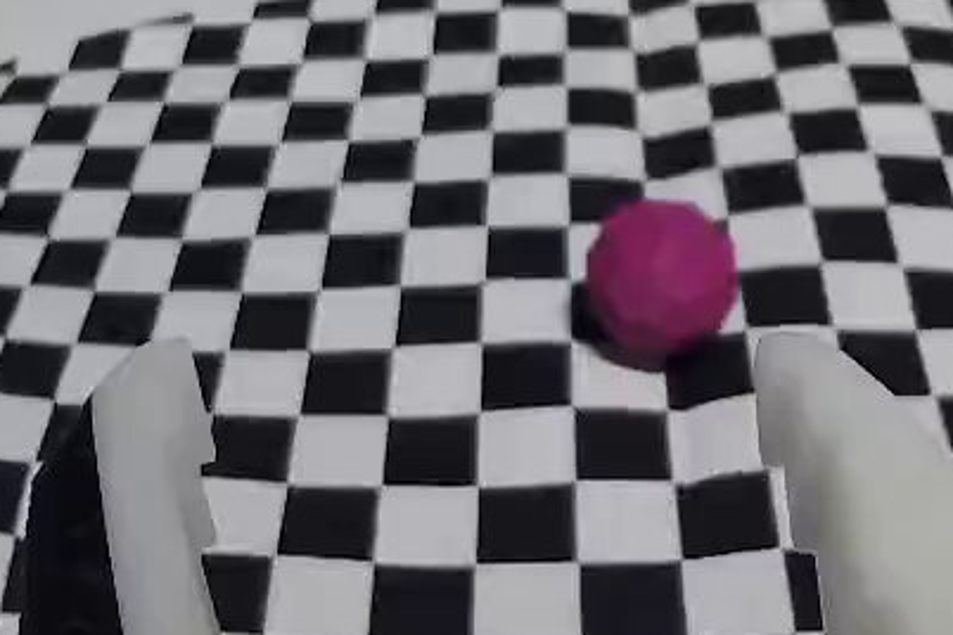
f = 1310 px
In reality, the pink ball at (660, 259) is 1.2 inches wide.
